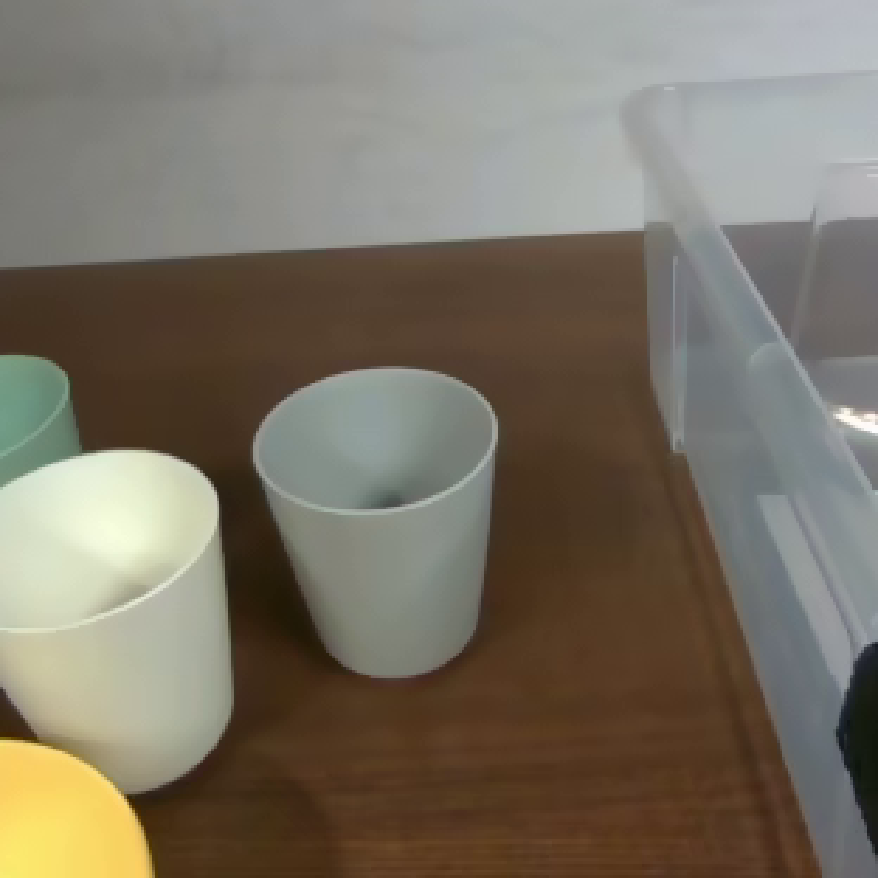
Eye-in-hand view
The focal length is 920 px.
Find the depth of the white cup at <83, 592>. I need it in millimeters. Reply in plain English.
The range from the camera to the white cup at <83, 592> is 302 mm.
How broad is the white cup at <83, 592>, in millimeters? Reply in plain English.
The white cup at <83, 592> is approximately 66 mm in width.
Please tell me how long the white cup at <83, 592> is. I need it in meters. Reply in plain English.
Physically, the white cup at <83, 592> is about 0.101 m in length.
